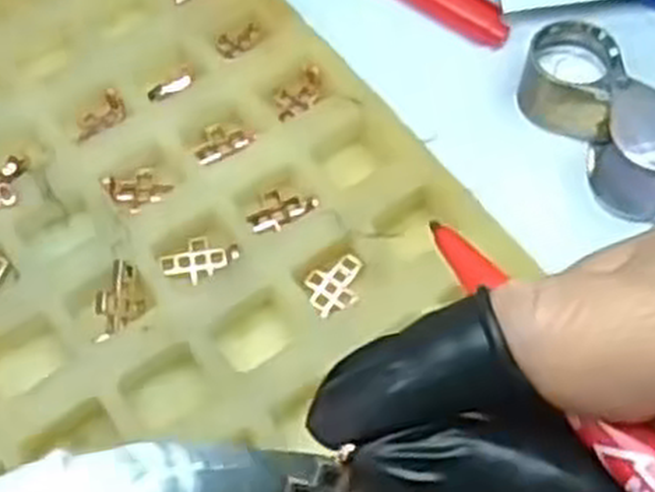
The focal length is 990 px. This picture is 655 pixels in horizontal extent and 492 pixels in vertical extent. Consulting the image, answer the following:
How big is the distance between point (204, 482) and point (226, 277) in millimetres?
85

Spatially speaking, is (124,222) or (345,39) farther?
(345,39)

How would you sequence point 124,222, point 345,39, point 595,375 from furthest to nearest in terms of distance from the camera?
point 345,39, point 124,222, point 595,375

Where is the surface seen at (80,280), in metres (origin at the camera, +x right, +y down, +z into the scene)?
(-0.061, 0.009, 0.238)

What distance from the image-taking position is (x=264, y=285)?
9.62 inches

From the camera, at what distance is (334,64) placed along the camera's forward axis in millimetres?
274

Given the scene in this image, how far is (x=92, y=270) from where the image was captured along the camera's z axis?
240mm

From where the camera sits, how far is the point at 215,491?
16.5 cm

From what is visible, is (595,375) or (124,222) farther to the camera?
(124,222)

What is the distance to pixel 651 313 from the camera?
150 mm

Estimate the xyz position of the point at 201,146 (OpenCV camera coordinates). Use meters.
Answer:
(-0.035, -0.028, 0.271)

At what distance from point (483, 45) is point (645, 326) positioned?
166mm

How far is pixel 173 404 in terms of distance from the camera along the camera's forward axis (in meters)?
0.241

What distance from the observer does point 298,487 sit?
166mm

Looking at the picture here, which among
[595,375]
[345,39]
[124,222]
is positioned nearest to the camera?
[595,375]

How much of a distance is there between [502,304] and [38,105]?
159mm

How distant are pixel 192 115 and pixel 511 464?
0.139m

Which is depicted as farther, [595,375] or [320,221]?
[320,221]

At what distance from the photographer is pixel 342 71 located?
0.895 ft

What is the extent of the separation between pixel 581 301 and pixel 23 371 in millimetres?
143

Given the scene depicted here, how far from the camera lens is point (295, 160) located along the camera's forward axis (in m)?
0.262

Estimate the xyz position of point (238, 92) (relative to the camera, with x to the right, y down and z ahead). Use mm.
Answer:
(-25, -42, 270)

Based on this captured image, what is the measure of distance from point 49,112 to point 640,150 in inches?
6.11
